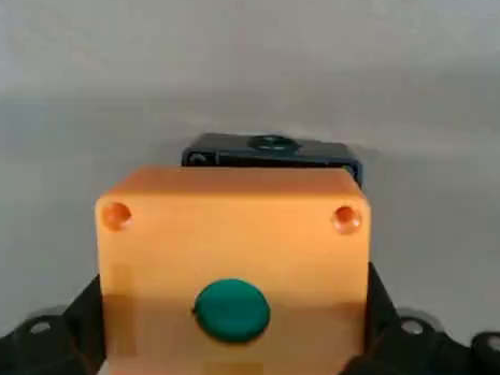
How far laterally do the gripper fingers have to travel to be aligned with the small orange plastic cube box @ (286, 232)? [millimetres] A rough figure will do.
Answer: Just about 15 mm right.
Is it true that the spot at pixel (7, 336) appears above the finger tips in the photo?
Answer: No.
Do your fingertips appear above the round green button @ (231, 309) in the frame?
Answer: Yes.
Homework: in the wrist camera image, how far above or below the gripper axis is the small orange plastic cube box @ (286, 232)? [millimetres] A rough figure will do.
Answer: Go 30 mm up.
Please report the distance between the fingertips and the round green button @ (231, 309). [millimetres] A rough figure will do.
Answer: Approximately 40 mm.
